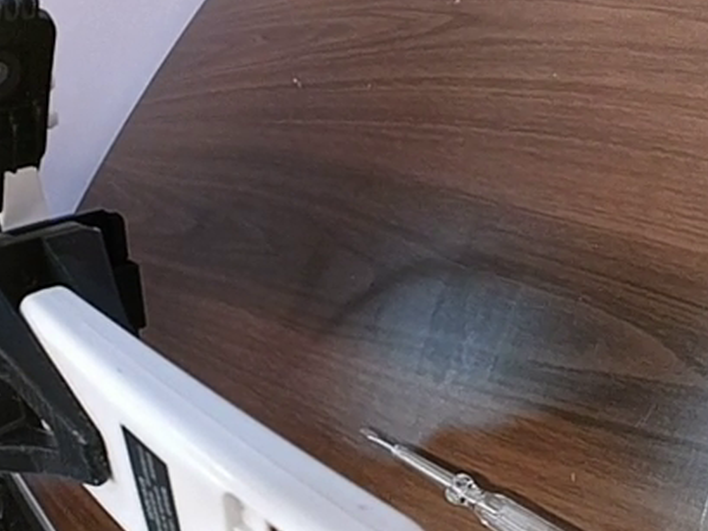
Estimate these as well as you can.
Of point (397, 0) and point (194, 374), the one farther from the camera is point (397, 0).
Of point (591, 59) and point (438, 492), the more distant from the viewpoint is point (591, 59).
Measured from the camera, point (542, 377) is twenty-four centimetres away.
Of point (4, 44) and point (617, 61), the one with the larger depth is point (617, 61).
